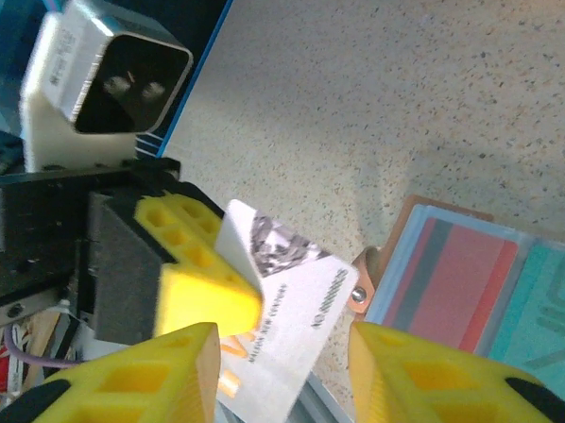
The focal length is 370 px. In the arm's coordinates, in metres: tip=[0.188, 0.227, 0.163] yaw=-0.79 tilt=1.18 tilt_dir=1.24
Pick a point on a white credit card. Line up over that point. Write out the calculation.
White credit card: at (305, 284)
Spot straight below the gripper: (510, 373)
Gap right in the picture ~ -0.004 m
Gap up in the picture ~ 0.018 m
Picture right, in the arm's axes = (cos(yaw), sin(yaw)) = (cos(-0.79), sin(-0.79)) = (0.704, -0.710)
Picture up, in the arm's axes = (-sin(yaw), cos(yaw)) = (0.710, 0.704)
Move = gap right * picture right + gap up * picture up = -0.004 * (0.704, -0.710) + 0.018 * (0.710, 0.704) = (0.010, 0.016) m
New position = tip + move = (0.188, 0.227) + (0.010, 0.016) = (0.198, 0.243) m
Length of the move = sqrt(0.010**2 + 0.016**2) = 0.019 m
Lined up already (within 0.02 m)? 0.019 < 0.02, so yes
